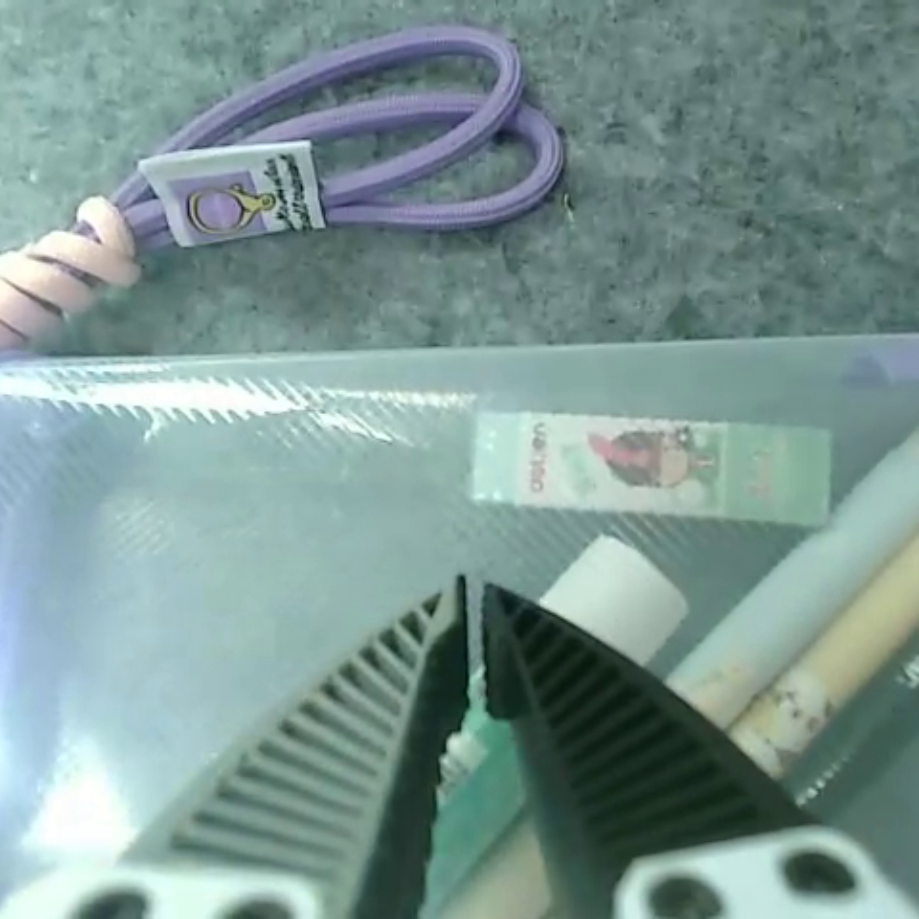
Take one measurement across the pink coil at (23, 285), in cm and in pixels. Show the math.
True size: about 1.6 cm
Opposite edges: (4, 253), (51, 334)
Apparent size = sqrt((51 - 4)^2 + (334 - 253)^2) = 94 px
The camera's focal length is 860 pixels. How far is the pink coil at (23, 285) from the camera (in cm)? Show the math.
Distance = focal length * true size / apparent size = 860 * 1.6 / 94 = 14.6 cm
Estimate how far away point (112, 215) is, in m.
0.16
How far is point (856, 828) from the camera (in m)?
0.14
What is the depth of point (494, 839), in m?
0.12
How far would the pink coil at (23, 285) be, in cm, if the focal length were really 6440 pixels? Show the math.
Distance = focal length * true size / apparent size = 6440 * 1.6 / 94 = 109.6 cm
